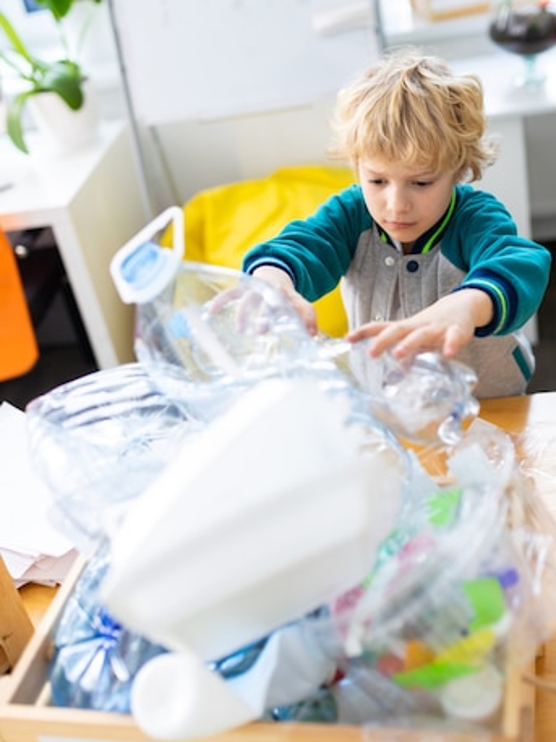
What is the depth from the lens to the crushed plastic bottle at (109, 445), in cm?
75.6
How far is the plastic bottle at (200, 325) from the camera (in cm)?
75.4
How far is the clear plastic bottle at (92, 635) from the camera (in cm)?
66.5
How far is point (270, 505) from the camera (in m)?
0.510
